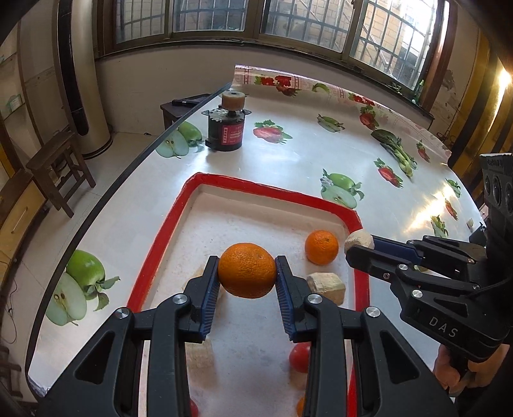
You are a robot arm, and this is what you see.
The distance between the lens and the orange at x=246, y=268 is ten centimetres.
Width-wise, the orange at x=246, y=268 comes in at three centimetres.
